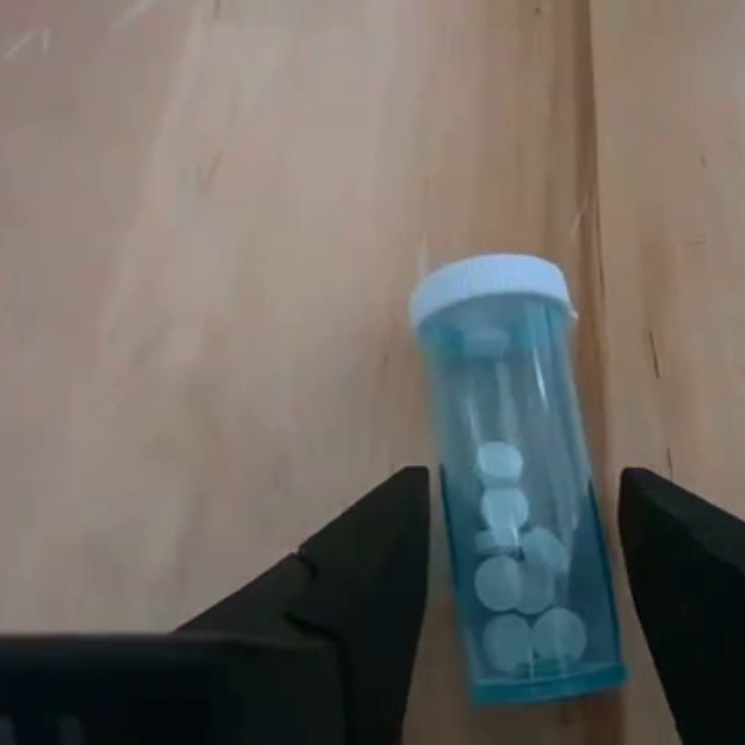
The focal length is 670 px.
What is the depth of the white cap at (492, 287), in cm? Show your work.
Real span ≈ 2.4 cm
Endpoints: (412, 294), (565, 282)
Span in pixels = √((565 − 412)² + (294 − 282)²) = 153 px
Depth = focal length × real span ÷ span in pixels = 670 × 2.4 ÷ 153 = 10.5 cm
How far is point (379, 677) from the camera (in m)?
0.072
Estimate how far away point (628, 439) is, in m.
0.120
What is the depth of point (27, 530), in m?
0.107
